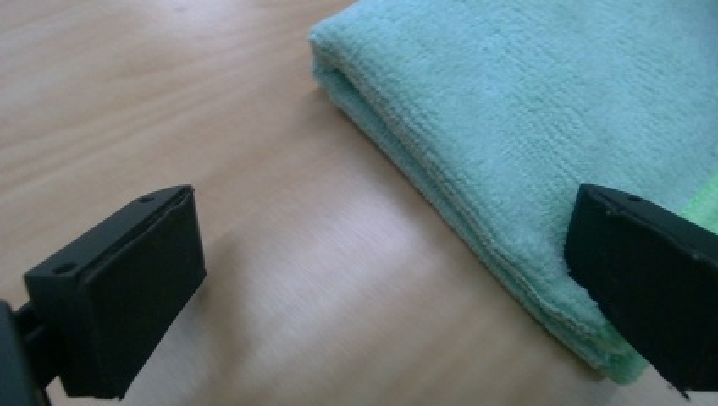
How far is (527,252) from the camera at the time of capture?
0.082m

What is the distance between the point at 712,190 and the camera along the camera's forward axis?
0.312ft

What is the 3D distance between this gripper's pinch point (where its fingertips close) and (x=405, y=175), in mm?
11

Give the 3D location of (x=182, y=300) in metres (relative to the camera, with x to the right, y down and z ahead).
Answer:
(-0.038, 0.021, 0.078)

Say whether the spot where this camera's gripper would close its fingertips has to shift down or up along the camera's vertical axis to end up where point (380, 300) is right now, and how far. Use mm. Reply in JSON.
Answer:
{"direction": "down", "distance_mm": 24}

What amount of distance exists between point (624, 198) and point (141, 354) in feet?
0.321

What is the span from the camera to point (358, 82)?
0.309ft

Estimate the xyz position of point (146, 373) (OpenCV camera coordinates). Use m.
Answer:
(-0.052, 0.042, 0.090)

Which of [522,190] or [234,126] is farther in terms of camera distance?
[234,126]

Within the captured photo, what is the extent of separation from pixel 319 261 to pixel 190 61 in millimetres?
89

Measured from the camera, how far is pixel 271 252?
0.336 feet

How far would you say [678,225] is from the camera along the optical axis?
0.065 metres

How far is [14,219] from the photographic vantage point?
0.107m

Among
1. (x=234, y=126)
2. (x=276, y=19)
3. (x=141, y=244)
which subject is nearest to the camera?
(x=141, y=244)

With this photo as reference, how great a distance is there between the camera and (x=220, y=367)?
0.296 feet

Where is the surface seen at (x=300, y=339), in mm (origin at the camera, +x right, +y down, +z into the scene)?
(-15, 34, 93)

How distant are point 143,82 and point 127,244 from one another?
0.090 meters

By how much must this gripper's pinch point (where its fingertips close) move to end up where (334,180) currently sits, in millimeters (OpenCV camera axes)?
(-17, -9, 0)

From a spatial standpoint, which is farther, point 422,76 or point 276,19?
point 276,19

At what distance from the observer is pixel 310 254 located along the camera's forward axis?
0.335 feet

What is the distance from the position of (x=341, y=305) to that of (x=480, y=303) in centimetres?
3.6

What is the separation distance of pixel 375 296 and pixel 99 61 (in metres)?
0.130

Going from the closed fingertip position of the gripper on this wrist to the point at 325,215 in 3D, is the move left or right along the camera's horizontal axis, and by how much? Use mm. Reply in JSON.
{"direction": "left", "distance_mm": 20}

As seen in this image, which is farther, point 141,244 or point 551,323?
point 551,323

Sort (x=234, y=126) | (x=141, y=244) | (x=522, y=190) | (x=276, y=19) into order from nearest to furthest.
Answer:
(x=141, y=244) < (x=522, y=190) < (x=234, y=126) < (x=276, y=19)

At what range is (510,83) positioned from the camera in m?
0.095

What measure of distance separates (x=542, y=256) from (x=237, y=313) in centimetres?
7.6
